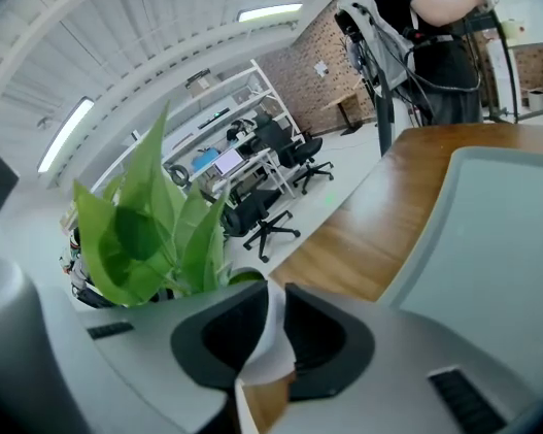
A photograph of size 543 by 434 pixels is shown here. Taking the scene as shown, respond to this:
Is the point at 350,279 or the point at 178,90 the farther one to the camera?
the point at 178,90

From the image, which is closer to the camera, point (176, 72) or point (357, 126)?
point (176, 72)

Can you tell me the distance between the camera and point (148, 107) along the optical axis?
1.913 meters

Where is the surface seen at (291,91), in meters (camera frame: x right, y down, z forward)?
(0.533, -3.513, 3.536)

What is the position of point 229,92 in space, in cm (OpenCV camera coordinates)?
(-73.0, -206.3, 208.7)

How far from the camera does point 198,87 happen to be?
63.44 inches

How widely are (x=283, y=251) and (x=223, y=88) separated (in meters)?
2.345

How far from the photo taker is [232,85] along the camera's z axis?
6.103 ft

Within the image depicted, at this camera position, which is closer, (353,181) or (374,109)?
(353,181)

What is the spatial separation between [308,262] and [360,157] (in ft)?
7.016

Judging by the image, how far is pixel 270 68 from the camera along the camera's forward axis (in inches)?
130.73

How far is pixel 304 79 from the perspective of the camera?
2.941 meters

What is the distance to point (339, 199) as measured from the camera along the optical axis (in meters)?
1.473

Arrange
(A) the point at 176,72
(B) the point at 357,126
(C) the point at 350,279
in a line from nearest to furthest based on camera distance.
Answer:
1. (C) the point at 350,279
2. (A) the point at 176,72
3. (B) the point at 357,126

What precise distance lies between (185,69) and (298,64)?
8.487ft

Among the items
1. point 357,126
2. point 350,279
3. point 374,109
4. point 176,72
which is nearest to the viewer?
point 350,279

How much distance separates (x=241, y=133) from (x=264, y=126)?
0.355 m

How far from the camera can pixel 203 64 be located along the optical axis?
1878mm

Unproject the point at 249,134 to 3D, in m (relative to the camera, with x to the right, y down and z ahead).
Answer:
(-0.318, -1.176, 2.034)

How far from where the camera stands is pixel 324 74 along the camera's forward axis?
247.5 cm

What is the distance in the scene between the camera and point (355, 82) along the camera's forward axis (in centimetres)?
212.1

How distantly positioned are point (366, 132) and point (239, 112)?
2.230m

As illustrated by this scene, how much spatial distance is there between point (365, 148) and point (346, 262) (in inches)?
92.32
